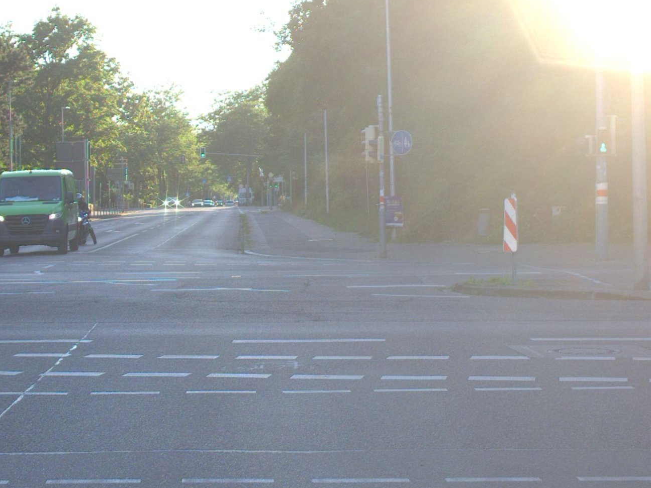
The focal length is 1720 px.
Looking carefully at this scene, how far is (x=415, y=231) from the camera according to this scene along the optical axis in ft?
165

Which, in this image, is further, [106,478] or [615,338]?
[615,338]

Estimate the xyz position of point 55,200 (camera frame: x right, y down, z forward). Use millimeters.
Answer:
(-7283, -1164, 46281)

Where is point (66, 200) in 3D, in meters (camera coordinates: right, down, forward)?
(-7.01, -1.16, 46.43)

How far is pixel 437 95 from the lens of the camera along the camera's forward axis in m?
49.6

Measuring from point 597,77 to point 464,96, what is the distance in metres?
7.55

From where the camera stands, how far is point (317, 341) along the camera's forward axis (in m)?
17.5

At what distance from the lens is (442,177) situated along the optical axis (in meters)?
47.7

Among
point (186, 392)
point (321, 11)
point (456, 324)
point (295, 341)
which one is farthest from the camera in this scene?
point (321, 11)

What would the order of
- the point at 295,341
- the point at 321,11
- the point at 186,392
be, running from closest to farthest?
the point at 186,392 < the point at 295,341 < the point at 321,11

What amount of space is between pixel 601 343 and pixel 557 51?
28.5 meters

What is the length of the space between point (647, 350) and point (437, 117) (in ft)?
108

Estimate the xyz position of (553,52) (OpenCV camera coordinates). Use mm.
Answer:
(6009, -5034, 45511)

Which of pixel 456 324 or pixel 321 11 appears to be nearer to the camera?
pixel 456 324

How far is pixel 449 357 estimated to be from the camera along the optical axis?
15.8 metres

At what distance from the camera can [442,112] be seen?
161ft

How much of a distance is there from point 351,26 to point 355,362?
1613 inches

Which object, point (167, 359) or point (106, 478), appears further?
point (167, 359)

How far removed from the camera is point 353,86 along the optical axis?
56.8 meters

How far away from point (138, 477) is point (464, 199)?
127 ft

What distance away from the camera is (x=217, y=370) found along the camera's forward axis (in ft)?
48.6

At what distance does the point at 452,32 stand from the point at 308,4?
15.0ft

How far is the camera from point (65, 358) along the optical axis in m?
15.9
